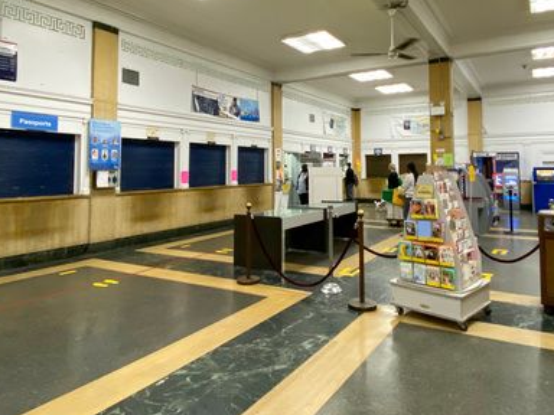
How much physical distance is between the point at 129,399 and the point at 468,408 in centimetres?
200

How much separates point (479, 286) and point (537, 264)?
2648 mm

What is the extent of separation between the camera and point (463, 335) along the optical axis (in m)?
3.42

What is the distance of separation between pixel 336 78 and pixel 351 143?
4.49m

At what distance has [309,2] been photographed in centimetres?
640

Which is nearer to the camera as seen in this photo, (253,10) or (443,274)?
(443,274)

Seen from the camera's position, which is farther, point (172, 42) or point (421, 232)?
point (172, 42)

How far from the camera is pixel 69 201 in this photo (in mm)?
6714

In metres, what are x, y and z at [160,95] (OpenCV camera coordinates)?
(-2.31, -2.31, 7.98)

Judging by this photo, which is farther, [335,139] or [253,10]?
[335,139]

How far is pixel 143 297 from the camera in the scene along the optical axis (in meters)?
4.68

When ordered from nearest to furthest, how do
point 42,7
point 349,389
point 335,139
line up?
point 349,389 → point 42,7 → point 335,139

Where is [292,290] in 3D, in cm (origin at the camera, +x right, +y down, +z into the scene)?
(20, 90, 477)

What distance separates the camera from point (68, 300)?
4.65m

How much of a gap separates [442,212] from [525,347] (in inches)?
46.3

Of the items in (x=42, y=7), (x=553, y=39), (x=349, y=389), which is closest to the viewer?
(x=349, y=389)

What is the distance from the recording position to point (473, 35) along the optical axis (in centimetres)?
802

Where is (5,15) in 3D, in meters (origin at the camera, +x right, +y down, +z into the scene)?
(-3.87, -2.79, 5.63)

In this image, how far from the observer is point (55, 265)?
6.32 m

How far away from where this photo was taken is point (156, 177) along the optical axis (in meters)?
8.19

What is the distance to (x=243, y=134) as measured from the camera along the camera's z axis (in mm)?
10192

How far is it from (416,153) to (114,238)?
11.6 meters

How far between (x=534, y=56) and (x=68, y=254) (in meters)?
11.1
